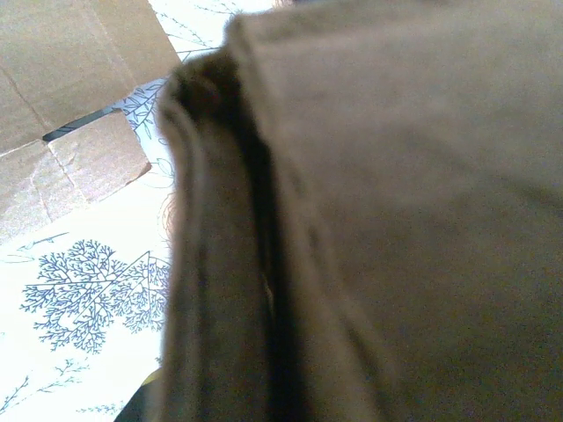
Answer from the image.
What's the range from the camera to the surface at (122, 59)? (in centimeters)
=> It's about 16.6 centimeters away.
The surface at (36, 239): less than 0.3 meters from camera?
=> yes
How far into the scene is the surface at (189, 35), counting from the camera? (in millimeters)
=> 198 millimeters, roughly.
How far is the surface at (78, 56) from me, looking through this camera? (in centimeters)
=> Its depth is about 15.3 centimeters.
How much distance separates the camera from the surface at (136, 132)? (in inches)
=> It's about 7.2 inches away.
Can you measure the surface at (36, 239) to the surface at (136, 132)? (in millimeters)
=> It's about 71 millimeters.
